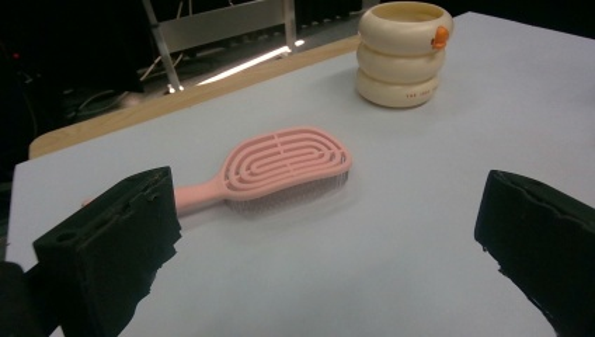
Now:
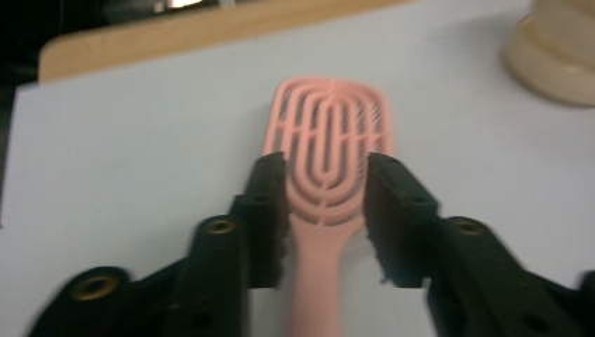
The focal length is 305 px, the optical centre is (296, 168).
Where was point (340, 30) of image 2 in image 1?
[249, 92]
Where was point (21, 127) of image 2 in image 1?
[19, 185]
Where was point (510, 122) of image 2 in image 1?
[361, 125]
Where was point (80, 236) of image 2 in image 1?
hidden
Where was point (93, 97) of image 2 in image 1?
[73, 159]
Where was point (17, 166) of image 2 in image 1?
[17, 208]
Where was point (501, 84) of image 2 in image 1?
[356, 106]
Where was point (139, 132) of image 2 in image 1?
[108, 173]
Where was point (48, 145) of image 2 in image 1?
[40, 192]
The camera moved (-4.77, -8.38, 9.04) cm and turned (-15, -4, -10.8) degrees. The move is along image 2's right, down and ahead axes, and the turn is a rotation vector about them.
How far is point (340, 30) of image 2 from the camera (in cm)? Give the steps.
In image 1: (249, 92)
Lens distortion: small
With the camera's turn undone = (249, 92) rotated by (15, 4, 10.8) degrees = (291, -6)
Shift in x = 291 - 340 = -49 px
Pixels from centre = 291 - 296 = -5 px
Depth = (focal length · move right - pixels from centre · move ahead) / shift = (305 · (-4.77) - (-5) · 9.04) / (-49) = (-1454.85 - (-45.2)) / (-49) = -1409.65 / (-49) = 28.8 cm
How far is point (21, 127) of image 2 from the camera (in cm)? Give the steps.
In image 1: (19, 185)
Lens distortion: small
With the camera's turn undone = (19, 185) rotated by (15, 4, 10.8) degrees = (54, 56)
Shift in y = 56 - 127 = -71 px
Pixels from centre = 56 - 168 = -112 px
Depth = (focal length · move down - pixels from centre · move ahead) / shift = (305 · (-8.38) - (-112) · 9.04) / (-71) = (-2555.9 - (-1012.48)) / (-71) = -1543.42 / (-71) = 21.7 cm
